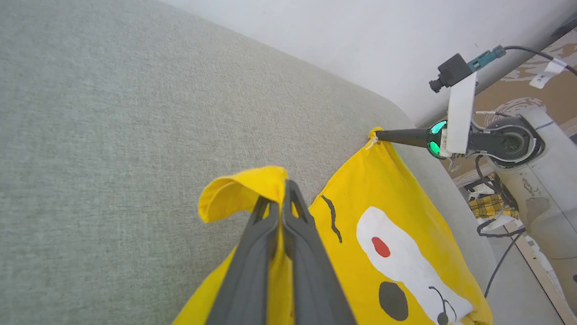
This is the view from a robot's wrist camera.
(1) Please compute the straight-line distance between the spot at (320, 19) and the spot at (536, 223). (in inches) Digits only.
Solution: 20.6
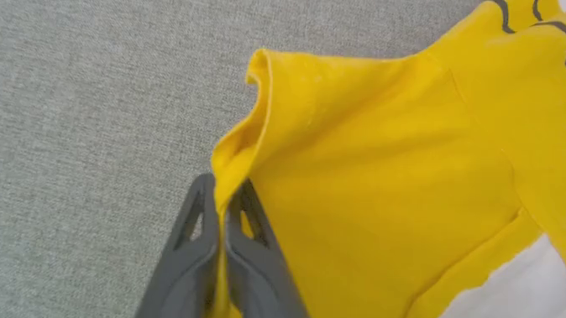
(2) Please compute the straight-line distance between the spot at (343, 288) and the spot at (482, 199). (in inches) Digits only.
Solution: 2.6
